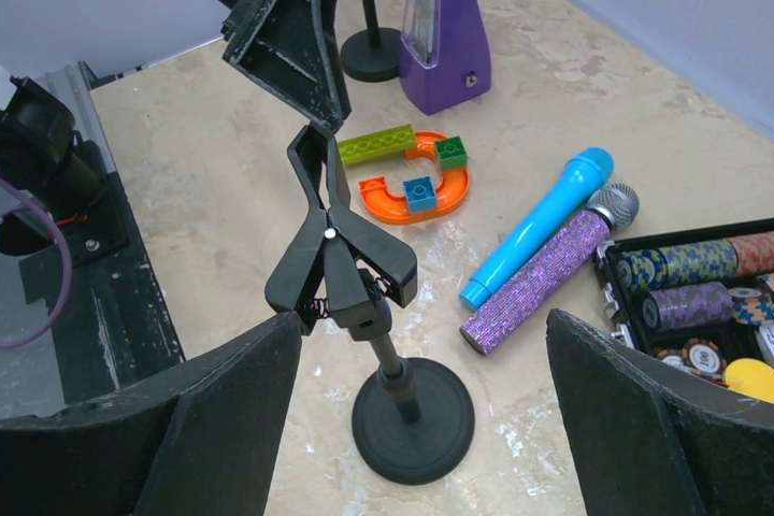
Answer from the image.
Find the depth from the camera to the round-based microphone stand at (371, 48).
67.1cm.

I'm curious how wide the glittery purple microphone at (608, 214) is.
3.7cm.

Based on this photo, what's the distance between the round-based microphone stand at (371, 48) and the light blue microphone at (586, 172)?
37.1cm.

